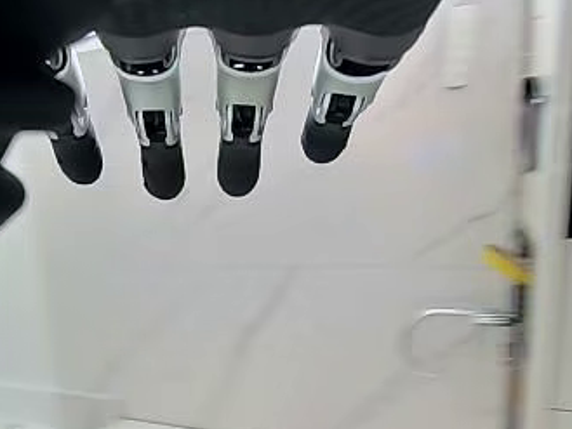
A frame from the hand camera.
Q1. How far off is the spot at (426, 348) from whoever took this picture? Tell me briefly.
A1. The spot at (426, 348) is at a depth of 187.2 cm.

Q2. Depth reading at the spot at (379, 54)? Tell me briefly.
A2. The spot at (379, 54) sits 12.5 cm from the camera.

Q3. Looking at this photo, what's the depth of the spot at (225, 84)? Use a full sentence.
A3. As far as I can tell, the spot at (225, 84) is 14.5 cm from the camera.

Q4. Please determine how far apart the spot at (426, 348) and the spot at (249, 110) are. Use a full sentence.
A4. Taking depth into account, the spot at (426, 348) and the spot at (249, 110) are 183.7 cm apart.

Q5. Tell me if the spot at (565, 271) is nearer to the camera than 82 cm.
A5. no

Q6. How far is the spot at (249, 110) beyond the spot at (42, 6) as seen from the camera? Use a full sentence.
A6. The spot at (249, 110) is more remote from the camera than the spot at (42, 6) by 10.1 cm.

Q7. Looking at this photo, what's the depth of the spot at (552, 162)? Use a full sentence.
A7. From the lens, the spot at (552, 162) is about 120.8 cm away.

